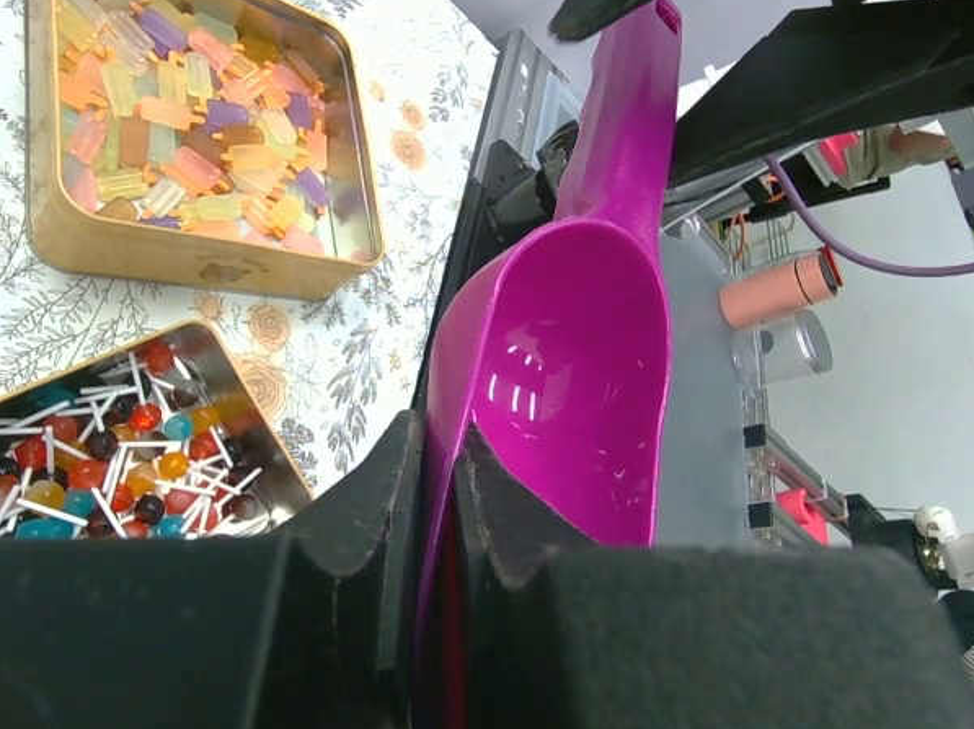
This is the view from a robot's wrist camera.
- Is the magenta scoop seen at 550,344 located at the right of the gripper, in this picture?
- Yep
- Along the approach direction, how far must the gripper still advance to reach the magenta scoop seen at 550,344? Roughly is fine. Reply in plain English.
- The fingertips would draw level with the magenta scoop seen at 550,344 after a forward move of 1 in.
